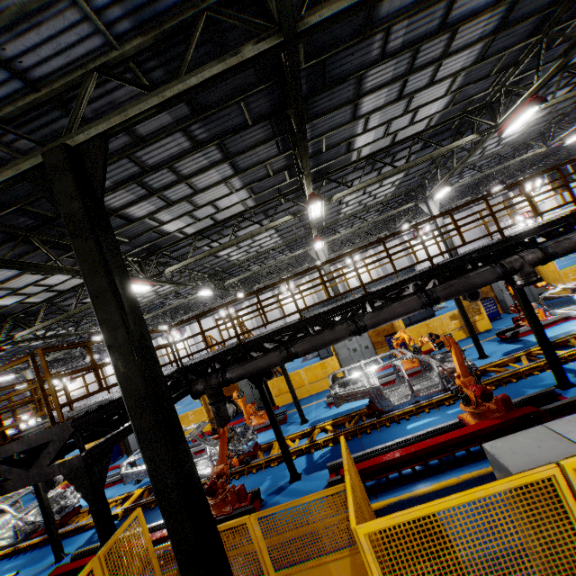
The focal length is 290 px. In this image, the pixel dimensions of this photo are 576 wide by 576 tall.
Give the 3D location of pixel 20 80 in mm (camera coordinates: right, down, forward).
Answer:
(-3937, -3050, 4234)

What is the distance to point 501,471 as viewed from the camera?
3.09 metres

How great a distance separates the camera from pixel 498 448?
3.22 meters

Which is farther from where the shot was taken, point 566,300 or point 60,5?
point 566,300

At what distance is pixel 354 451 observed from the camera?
8.56 metres

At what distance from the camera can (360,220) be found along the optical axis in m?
22.4

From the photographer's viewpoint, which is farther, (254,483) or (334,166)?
(334,166)

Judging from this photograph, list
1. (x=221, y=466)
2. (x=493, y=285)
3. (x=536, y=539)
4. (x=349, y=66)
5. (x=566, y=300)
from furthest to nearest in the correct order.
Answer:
1. (x=493, y=285)
2. (x=566, y=300)
3. (x=221, y=466)
4. (x=349, y=66)
5. (x=536, y=539)

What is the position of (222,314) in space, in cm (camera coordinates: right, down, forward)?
(-783, 319, 3456)

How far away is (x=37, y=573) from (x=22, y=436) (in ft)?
22.9

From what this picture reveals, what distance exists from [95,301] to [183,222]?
748 cm

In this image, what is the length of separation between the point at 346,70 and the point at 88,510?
695 inches

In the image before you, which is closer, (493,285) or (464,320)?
(464,320)

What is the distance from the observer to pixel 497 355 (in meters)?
11.3

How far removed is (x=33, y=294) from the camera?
38.9 ft

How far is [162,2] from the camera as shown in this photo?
4055 mm

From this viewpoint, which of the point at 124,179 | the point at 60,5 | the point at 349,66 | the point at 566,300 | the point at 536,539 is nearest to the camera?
the point at 536,539

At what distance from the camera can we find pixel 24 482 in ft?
16.2

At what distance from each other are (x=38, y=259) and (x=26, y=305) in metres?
5.09

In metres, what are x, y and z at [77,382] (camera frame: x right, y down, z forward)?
(-27.41, 12.27, 37.56)

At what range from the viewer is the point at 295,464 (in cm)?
913

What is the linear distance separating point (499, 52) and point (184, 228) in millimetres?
11370

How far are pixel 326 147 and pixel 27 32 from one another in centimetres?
760
